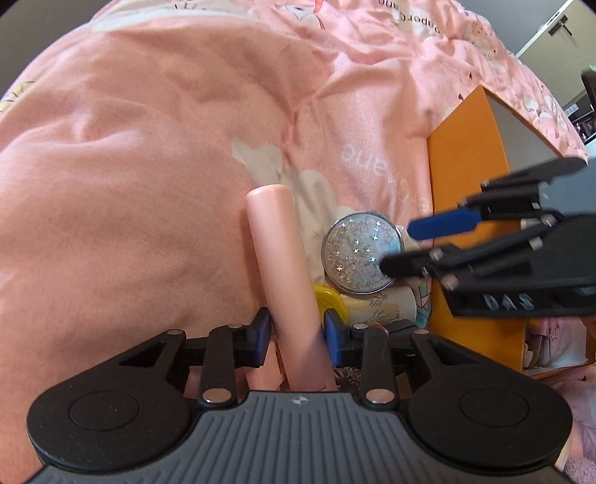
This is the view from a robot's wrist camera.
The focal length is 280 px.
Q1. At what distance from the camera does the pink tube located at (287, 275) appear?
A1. 13.7 cm.

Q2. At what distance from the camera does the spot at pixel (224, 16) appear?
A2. 19.3 cm.

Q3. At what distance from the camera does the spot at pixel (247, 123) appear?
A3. 21.1 cm.

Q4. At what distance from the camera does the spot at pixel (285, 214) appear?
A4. 14.1 cm.

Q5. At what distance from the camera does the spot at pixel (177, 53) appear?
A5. 16.4 cm.

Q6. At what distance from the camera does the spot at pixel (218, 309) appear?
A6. 13.4 cm.

